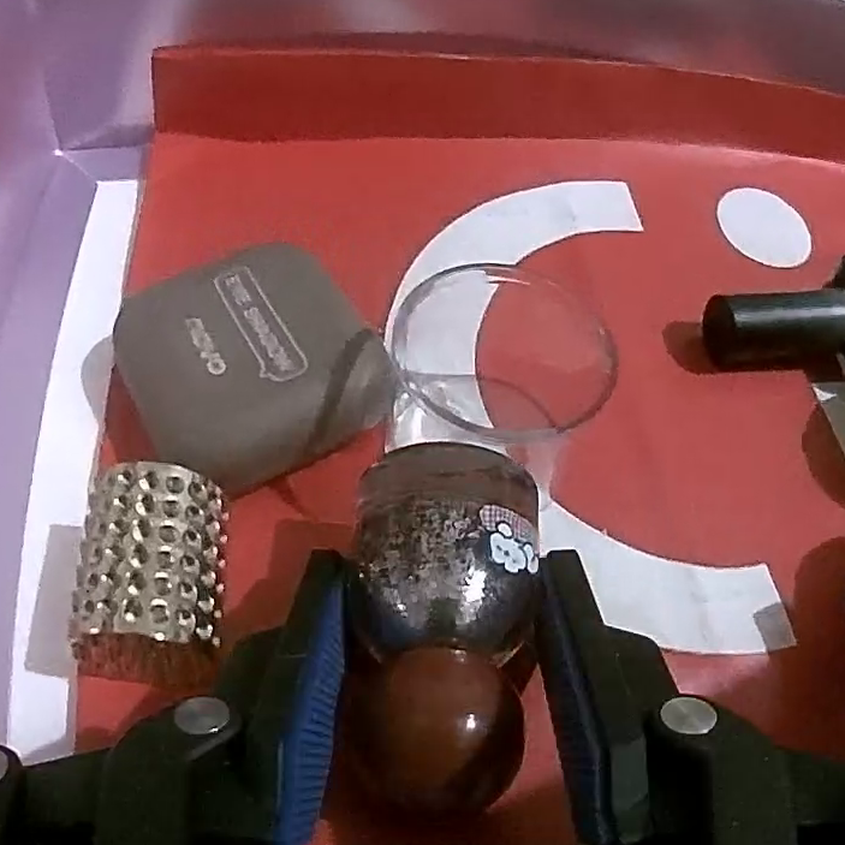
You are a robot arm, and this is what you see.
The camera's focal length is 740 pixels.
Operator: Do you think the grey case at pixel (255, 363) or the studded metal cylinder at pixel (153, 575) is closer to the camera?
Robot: studded metal cylinder
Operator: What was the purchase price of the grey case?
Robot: The price of the grey case cannot be determined from the photograph.
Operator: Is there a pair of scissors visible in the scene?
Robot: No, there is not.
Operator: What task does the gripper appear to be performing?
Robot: Grasping a small bottle
